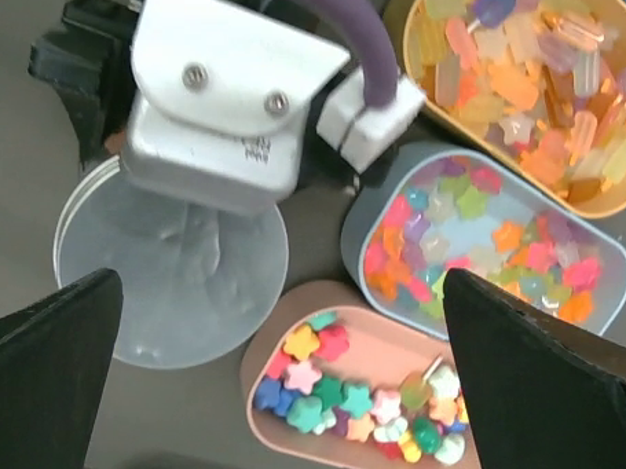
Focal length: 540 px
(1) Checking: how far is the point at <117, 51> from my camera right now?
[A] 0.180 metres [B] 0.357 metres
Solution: [A]
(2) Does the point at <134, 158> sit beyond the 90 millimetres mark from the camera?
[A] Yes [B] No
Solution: [A]
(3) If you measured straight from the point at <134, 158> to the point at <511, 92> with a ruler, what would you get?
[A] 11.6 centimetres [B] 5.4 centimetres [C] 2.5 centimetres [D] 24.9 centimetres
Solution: [D]
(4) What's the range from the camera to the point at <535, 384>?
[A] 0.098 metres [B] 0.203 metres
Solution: [A]
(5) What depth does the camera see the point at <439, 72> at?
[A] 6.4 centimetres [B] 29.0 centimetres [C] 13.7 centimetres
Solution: [B]
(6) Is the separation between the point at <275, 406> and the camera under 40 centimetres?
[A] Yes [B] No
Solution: [A]
